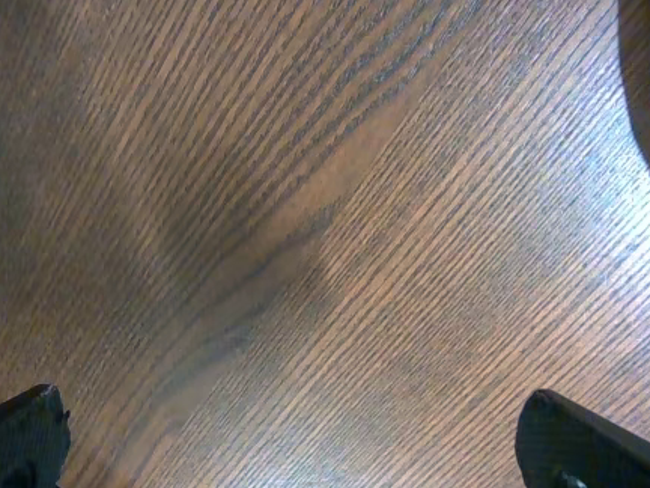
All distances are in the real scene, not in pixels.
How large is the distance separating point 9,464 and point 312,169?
4.07 inches

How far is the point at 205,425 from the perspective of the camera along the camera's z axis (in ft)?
0.58

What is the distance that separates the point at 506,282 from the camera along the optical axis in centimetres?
15.2

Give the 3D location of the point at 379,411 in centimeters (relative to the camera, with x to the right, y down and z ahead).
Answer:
(1.8, 5.7, 16.9)

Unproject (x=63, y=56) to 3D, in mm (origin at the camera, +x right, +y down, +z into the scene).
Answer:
(-80, -57, 143)

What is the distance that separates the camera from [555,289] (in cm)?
15.2

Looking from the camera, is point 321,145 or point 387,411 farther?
point 387,411

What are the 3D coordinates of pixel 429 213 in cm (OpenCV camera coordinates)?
(3.1, -0.9, 14.8)

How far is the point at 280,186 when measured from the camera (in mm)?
149

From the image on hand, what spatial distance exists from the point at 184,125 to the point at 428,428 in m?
0.13

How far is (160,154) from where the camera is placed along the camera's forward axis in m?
0.15

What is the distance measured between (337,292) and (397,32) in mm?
79

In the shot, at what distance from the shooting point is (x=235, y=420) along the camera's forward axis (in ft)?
0.57

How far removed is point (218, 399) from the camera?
0.17 metres

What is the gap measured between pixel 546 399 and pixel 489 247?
0.07 meters

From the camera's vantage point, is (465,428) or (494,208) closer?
(494,208)

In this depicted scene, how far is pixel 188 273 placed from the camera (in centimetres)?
16.0

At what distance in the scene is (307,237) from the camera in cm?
15.3

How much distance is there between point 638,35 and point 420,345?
0.10 m

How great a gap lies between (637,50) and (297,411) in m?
0.15
